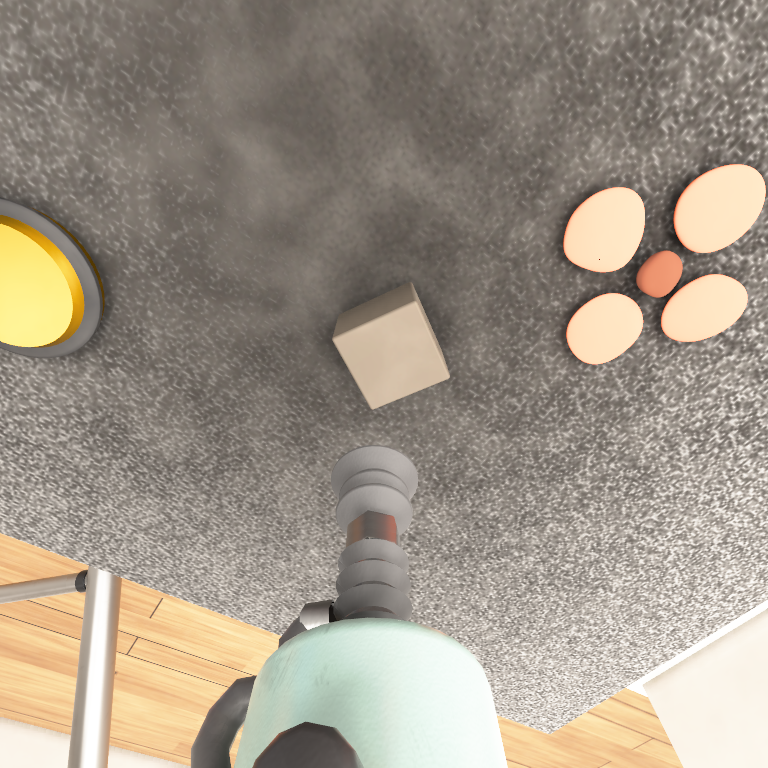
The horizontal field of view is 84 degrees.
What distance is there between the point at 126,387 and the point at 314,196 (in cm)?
21.6

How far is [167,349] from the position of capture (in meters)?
0.329

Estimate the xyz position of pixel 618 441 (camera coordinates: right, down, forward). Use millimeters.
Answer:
(206, 51, 373)

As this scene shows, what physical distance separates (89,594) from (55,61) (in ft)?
2.533

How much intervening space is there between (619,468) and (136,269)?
42.9 cm

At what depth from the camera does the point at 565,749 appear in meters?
2.145

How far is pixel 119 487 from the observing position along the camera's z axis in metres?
0.391

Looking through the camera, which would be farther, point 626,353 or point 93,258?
point 626,353

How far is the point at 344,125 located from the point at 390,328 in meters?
0.128

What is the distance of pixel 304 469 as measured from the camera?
1.259ft

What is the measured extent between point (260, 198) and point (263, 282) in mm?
56

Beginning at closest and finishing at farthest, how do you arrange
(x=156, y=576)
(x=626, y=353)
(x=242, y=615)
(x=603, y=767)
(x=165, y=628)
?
1. (x=626, y=353)
2. (x=156, y=576)
3. (x=242, y=615)
4. (x=165, y=628)
5. (x=603, y=767)

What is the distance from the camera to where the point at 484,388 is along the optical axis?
1.139ft

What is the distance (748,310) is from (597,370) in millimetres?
114

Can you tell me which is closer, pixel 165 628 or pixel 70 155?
pixel 70 155

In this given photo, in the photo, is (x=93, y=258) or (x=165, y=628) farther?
(x=165, y=628)

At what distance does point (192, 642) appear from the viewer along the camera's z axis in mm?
1709

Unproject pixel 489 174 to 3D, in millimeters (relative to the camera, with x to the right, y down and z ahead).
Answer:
(68, -136, 275)

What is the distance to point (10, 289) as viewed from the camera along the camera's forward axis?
0.286 meters

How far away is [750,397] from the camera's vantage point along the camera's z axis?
35.4cm

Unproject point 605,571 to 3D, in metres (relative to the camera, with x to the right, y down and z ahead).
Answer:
(0.235, 0.199, 0.450)

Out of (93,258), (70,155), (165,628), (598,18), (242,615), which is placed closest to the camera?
(598,18)

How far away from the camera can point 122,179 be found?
274 millimetres
